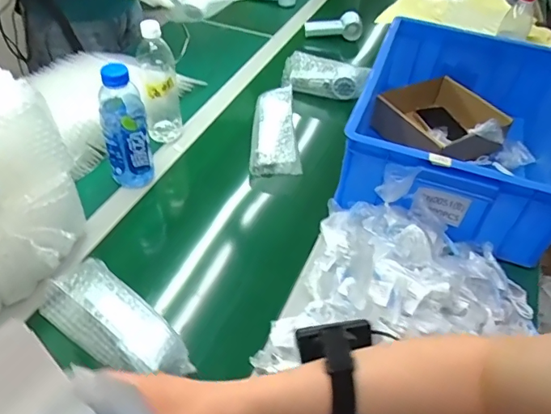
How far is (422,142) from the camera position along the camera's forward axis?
2.804ft

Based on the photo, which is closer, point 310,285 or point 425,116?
point 310,285

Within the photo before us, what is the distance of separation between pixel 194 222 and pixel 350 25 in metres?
0.672

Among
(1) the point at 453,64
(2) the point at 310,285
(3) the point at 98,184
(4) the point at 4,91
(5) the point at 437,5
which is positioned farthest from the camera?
(5) the point at 437,5

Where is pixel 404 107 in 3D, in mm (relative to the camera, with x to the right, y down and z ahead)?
(285, -218, 1025)

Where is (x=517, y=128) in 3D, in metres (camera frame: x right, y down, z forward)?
(0.538, -0.174, 1.037)

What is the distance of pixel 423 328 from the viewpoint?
0.546m

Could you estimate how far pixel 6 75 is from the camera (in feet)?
1.884

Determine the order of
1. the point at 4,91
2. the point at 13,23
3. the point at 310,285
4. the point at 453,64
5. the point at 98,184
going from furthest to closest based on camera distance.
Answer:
the point at 13,23
the point at 453,64
the point at 98,184
the point at 310,285
the point at 4,91

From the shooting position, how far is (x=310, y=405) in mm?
378

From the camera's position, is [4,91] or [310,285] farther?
[310,285]

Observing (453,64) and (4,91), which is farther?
(453,64)

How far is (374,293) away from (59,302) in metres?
0.402

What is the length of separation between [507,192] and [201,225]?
0.668m

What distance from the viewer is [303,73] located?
1.034 meters

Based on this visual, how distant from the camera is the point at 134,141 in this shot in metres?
0.745

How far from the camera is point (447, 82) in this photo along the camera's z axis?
962 mm

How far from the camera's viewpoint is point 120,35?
1.194 metres

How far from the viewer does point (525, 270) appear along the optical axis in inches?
28.39

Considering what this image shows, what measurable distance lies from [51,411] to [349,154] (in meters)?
0.518

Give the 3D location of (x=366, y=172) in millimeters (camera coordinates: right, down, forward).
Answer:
(141, -54, 728)

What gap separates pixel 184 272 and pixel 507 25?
3.216ft

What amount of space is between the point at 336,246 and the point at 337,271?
8.8 centimetres
